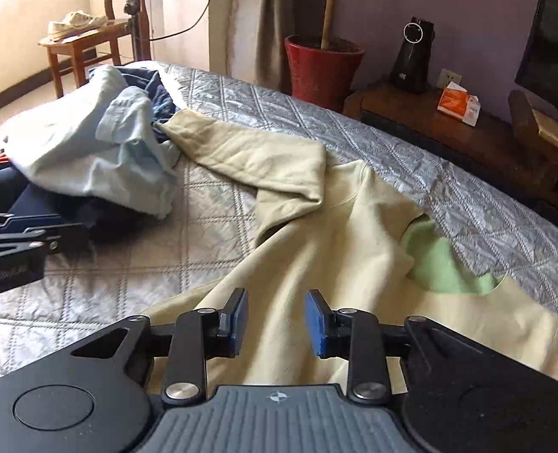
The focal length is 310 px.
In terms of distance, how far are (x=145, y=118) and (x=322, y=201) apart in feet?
0.60

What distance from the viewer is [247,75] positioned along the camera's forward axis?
106.8cm

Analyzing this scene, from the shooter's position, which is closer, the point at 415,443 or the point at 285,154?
the point at 415,443

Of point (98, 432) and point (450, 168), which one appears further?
point (450, 168)

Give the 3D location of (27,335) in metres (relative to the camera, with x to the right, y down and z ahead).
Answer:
(-0.213, 0.094, 0.193)

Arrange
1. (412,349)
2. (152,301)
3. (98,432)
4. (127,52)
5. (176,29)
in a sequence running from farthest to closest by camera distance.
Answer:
(127,52), (176,29), (152,301), (412,349), (98,432)

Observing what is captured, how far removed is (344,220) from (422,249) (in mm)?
74

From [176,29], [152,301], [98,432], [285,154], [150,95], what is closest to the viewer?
[98,432]

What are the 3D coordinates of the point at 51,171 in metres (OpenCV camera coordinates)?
(-0.224, -0.053, 0.249)

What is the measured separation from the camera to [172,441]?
4.2cm

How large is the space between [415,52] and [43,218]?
3.420 feet

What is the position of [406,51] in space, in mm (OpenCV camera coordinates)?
(411, -563, 850)

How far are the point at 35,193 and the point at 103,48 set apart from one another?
1510mm

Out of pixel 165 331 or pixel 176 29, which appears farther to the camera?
pixel 176 29

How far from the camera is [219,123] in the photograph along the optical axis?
390 millimetres

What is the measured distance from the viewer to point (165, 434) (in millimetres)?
43

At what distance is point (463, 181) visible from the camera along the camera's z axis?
33.5cm

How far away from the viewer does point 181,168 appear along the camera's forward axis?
33.7 centimetres

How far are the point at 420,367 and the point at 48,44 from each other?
4.752 ft

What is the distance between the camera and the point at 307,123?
15.92 inches

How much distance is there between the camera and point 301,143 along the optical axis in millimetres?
344

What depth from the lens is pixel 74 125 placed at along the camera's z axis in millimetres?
255

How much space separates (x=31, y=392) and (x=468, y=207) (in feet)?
1.24
